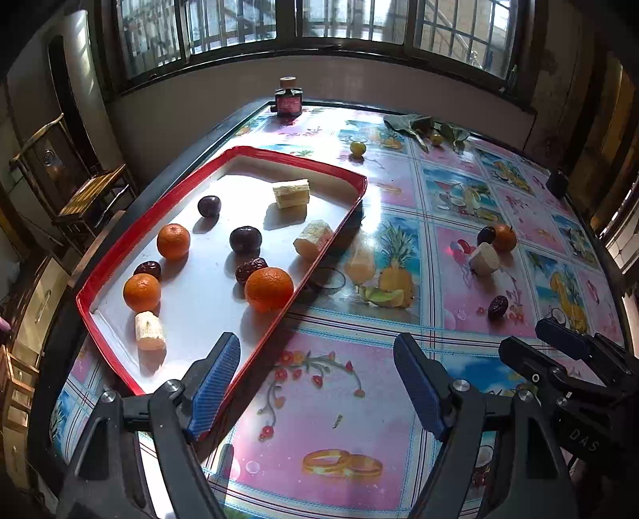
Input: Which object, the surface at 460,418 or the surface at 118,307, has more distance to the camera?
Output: surface at 118,307
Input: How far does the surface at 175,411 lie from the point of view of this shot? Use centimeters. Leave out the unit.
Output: 6.0
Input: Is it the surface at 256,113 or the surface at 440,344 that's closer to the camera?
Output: surface at 440,344
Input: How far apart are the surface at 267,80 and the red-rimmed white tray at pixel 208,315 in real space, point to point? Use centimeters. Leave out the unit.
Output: 123.4
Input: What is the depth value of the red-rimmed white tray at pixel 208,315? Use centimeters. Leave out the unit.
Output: 18.6
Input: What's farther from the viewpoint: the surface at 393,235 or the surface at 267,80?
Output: surface at 267,80
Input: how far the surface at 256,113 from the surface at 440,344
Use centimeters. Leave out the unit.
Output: 56.0
